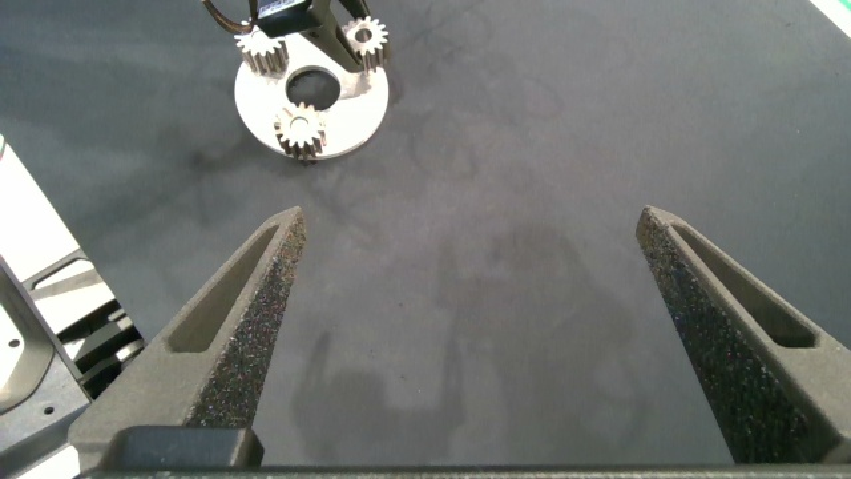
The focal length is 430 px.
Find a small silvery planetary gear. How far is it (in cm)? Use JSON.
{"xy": [261, 48], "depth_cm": 37.5}
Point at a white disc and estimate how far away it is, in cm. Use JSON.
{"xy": [353, 117], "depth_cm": 39.5}
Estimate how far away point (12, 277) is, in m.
0.38
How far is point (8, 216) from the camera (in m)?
0.38
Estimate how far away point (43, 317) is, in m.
0.38
